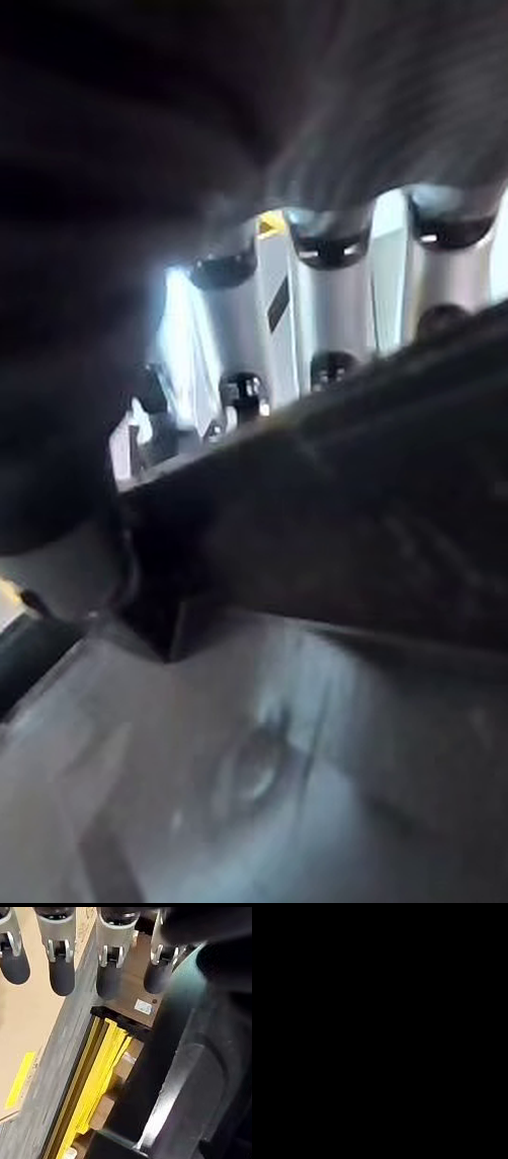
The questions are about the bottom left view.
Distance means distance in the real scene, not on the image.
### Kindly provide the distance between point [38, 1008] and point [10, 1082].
12.4 centimetres

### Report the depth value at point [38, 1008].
44.9 centimetres

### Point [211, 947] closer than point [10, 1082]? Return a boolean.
true

